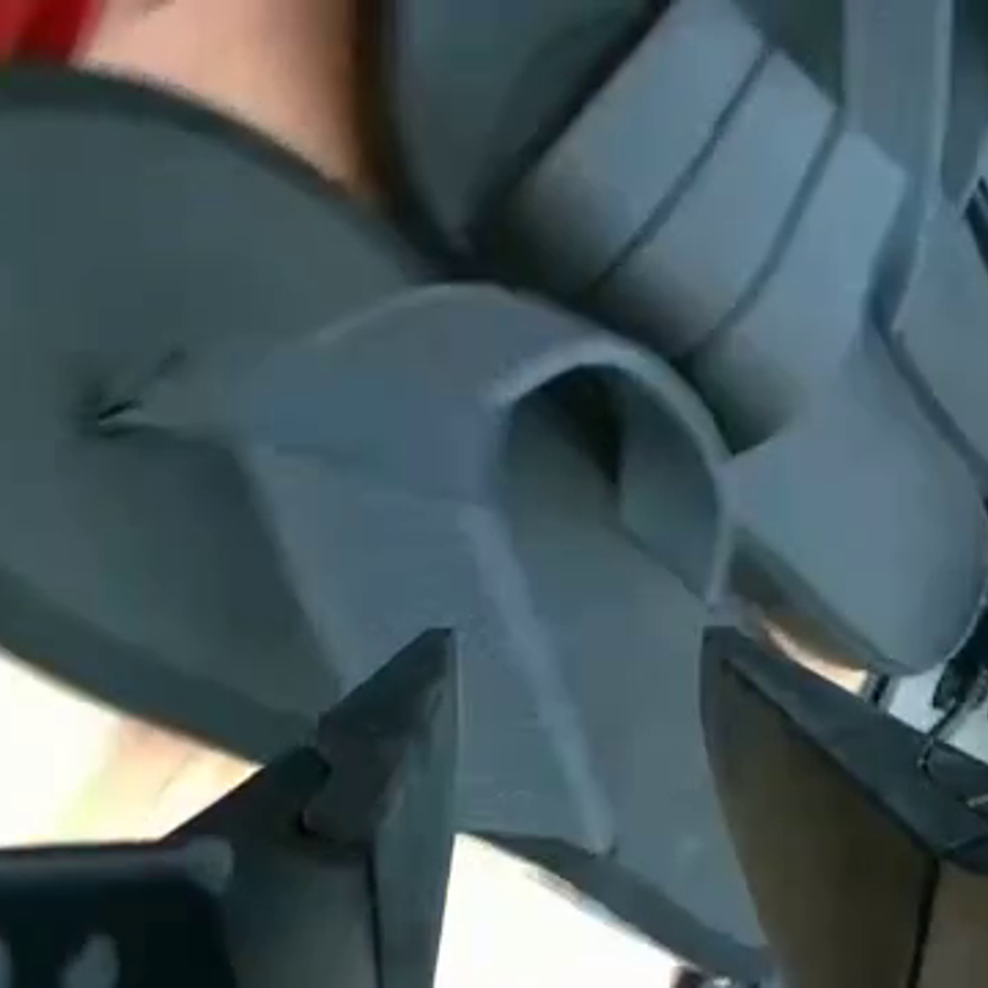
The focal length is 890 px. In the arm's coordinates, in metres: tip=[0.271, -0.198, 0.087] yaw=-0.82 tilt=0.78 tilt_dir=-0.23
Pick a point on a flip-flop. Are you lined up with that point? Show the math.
Flip-flop: at (303, 522)
Going straight down, the gripper lands at: (325, 624)
Gap right in the picture ~ -0.015 m
Gap up in the picture ~ 0.017 m
Picture right, in the arm's axes = (cos(yaw), sin(yaw)) = (cos(-0.82), sin(-0.82)) = (0.682, -0.731)
Picture up, in the arm's axes = (-sin(yaw), cos(yaw)) = (0.731, 0.682)
Move = gap right * picture right + gap up * picture up = -0.015 * (0.682, -0.731) + 0.017 * (0.731, 0.682) = (0.002, 0.023) m
New position = tip + move = (0.271, -0.198) + (0.002, 0.023) = (0.273, -0.175) m
Distance to move = sqrt(0.002**2 + 0.023**2) = 0.023 m
Lined up (within 0.02 m)? 0.023 >= 0.02, so no
